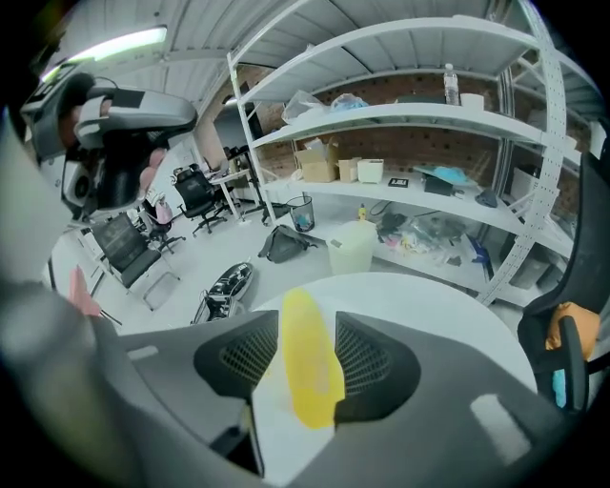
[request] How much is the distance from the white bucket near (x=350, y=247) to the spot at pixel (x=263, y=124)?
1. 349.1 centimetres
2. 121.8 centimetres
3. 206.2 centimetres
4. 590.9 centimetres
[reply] 3
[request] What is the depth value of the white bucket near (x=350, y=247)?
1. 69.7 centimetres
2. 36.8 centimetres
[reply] 1
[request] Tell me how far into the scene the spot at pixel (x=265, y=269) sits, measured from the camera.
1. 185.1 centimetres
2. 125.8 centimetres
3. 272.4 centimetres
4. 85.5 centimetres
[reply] 2
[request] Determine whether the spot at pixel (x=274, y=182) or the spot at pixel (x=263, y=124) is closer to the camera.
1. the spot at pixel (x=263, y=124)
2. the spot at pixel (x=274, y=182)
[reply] 2
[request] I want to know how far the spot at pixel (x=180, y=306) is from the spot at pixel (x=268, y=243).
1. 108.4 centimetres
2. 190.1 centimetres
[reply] 1
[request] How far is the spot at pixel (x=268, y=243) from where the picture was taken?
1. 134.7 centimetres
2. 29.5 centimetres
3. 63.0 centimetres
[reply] 1
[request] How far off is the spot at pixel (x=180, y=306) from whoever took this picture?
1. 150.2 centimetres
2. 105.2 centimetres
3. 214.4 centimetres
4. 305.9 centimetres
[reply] 2
